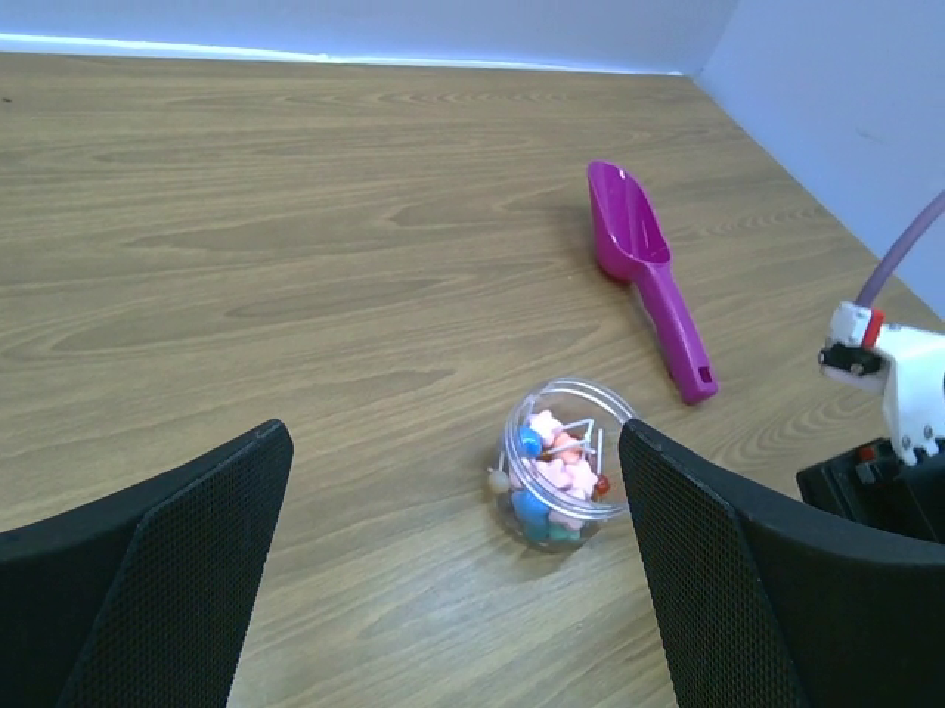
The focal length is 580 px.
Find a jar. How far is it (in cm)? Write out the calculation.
Location: (555, 480)
Opposite edges: (554, 548), (567, 378)
Size in the image = sqrt((567 - 554)^2 + (548 - 378)^2) = 170 px
Real size ≈ 10.1 cm
Distance = focal length * real size / size in the image = 580 * 10.1 / 170 = 34.5 cm
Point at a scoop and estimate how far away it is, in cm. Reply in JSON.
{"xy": [635, 254], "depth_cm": 49.2}
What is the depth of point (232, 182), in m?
0.447
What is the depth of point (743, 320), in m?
0.522
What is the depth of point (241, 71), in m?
0.538
